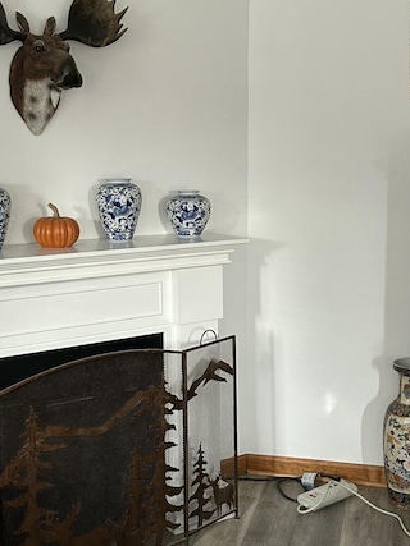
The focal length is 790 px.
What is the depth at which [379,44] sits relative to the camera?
3.20 meters

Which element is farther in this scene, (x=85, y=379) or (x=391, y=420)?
(x=391, y=420)

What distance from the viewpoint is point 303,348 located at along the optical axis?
3.49m

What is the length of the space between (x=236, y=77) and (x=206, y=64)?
152mm

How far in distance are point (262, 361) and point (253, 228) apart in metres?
0.60

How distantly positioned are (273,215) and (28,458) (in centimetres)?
151

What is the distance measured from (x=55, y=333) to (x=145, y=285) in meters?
0.38

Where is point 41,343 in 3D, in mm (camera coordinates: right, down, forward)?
(-562, 242, 2747)

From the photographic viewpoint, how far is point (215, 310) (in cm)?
313

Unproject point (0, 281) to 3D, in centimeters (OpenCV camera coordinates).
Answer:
(-66, 3, 257)

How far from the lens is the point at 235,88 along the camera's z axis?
334 centimetres

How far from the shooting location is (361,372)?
3430 millimetres

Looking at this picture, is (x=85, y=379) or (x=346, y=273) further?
(x=346, y=273)

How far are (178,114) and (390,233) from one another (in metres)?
1.02

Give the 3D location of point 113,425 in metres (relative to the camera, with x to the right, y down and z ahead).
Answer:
(-0.31, 0.52, 2.73)

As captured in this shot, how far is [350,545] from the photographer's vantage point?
2954mm

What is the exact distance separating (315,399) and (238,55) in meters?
1.54

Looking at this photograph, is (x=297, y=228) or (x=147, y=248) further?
(x=297, y=228)

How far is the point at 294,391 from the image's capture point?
353 centimetres

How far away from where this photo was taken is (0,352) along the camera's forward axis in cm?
268

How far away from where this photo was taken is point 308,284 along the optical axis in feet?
11.3
